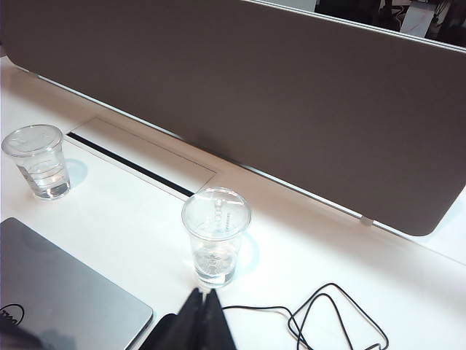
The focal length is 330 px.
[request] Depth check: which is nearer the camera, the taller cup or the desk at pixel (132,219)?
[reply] The taller cup.
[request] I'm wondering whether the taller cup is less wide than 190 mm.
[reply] Yep.
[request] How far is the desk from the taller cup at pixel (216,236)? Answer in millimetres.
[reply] 262 mm.
